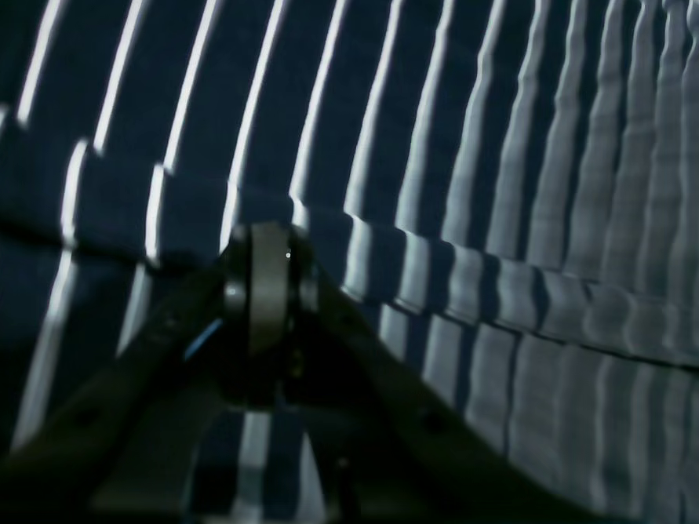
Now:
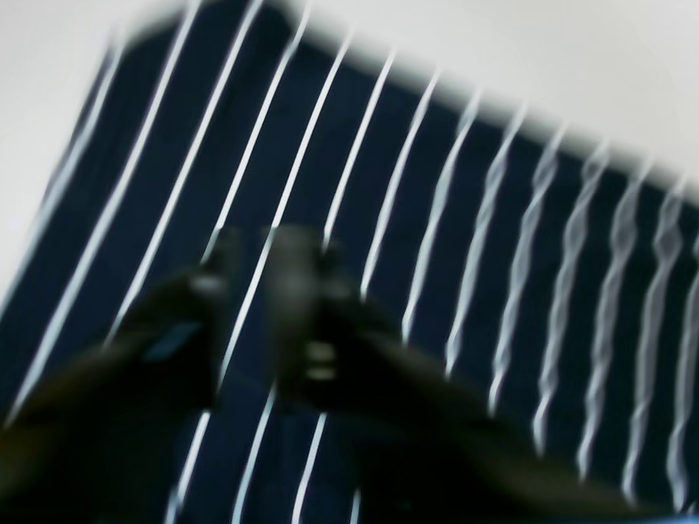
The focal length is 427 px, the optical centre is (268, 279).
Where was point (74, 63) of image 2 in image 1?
out of view
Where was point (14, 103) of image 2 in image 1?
out of view
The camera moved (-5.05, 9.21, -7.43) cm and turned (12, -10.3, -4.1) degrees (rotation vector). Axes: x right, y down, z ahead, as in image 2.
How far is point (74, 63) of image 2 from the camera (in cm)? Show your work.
In image 1: out of view, so can't triangulate
Estimated depth ~ 23.6 cm
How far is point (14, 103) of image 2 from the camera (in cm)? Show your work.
In image 1: out of view, so can't triangulate
Estimated depth ~ 22.5 cm
